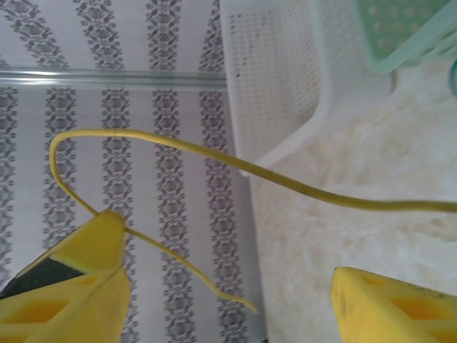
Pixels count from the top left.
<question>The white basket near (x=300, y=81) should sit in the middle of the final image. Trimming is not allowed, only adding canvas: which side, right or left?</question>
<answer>right</answer>
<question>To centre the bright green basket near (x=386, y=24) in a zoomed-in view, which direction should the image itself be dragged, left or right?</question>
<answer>left</answer>
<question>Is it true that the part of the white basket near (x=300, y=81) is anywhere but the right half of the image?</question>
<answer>no</answer>
